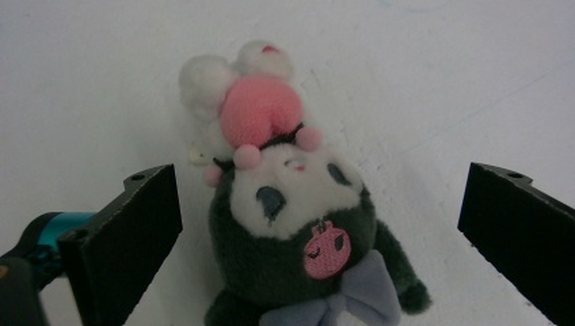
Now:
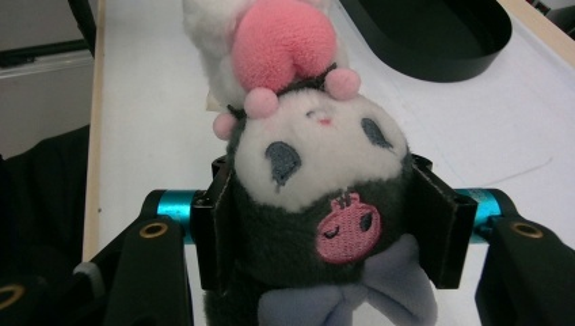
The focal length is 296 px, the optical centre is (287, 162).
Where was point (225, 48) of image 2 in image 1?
moved
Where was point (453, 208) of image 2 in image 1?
on the gripper
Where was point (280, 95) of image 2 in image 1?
moved
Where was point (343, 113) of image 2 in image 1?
moved
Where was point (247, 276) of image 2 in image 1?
on the gripper
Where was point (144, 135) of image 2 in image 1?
out of view
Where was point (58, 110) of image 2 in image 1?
out of view
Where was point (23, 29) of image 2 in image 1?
out of view
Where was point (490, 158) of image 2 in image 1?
out of view
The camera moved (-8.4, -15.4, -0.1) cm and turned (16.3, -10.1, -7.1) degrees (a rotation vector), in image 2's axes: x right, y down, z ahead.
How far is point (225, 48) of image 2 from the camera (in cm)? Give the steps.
Match in image 1: it moved, so can't triangulate
Estimated depth ≈ 7.0 cm
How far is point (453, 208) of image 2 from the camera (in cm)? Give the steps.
Match in image 1: it moves with the camera, so can't triangulate
Estimated depth ≈ 6.4 cm
